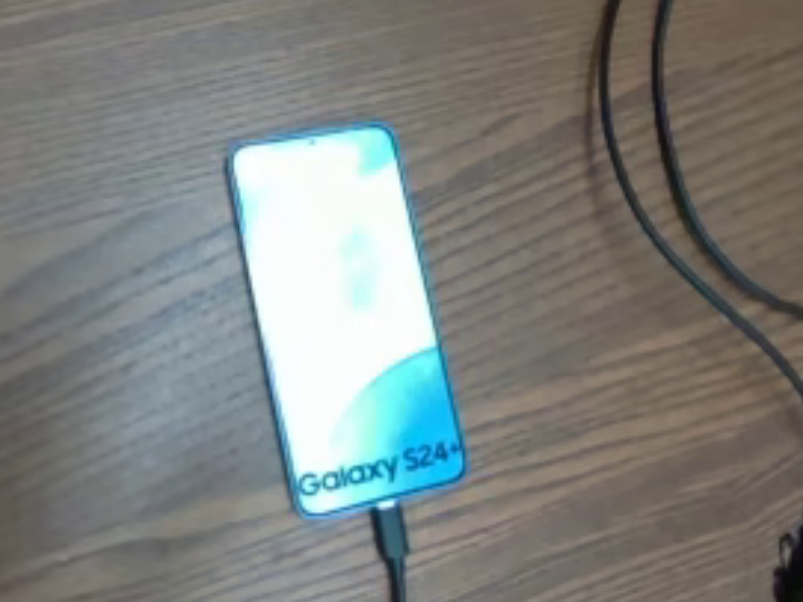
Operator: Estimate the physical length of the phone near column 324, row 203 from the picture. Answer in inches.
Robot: approximately 6.2 in
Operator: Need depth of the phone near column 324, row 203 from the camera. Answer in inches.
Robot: approximately 16.4 in
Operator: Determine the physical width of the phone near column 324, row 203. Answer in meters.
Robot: approximately 0.075 m
